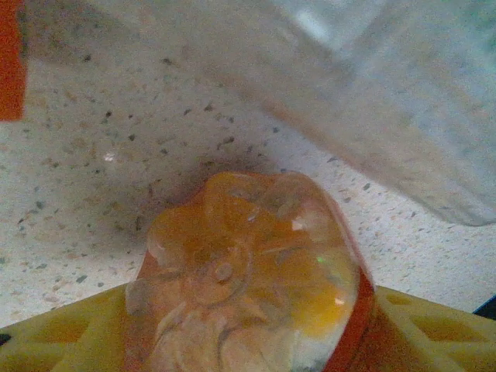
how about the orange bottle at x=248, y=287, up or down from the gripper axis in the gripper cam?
up
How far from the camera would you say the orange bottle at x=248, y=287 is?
7.0 cm
